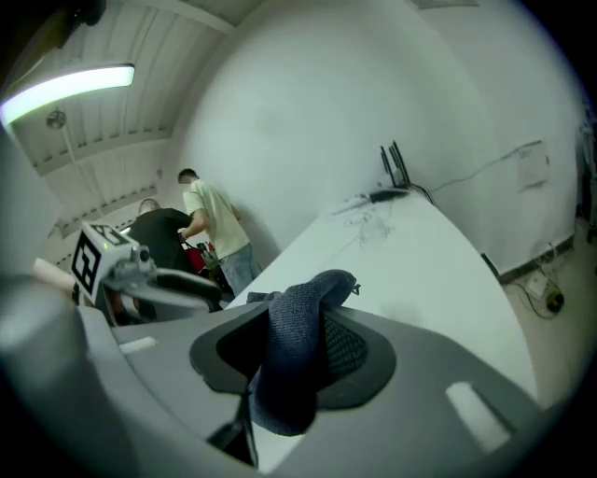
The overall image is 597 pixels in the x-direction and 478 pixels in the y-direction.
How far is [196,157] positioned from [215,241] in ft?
4.130

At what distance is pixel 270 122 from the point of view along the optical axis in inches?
34.35

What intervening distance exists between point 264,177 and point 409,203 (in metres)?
1.039

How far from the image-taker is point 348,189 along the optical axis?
34.19 inches

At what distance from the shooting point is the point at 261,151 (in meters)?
1.018

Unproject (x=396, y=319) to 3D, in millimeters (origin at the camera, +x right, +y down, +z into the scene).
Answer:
(128, 108, 144)

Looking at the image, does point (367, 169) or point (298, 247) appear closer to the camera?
point (298, 247)

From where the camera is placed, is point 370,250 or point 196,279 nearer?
point 196,279

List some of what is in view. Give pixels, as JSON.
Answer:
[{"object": "cloth", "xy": [292, 379]}]

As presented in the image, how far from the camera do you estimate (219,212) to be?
102.9cm

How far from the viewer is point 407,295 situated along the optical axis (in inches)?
6.47

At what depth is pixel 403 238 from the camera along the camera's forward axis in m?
0.283

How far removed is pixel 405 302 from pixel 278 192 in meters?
1.105

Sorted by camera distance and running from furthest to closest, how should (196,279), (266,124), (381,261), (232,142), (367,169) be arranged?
(232,142), (266,124), (367,169), (381,261), (196,279)

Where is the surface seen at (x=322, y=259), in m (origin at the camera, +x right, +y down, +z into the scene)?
(0.071, 0.068, 0.403)

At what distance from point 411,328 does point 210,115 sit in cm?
188.4

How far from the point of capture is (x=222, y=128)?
1.059 meters

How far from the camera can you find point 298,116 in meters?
0.777
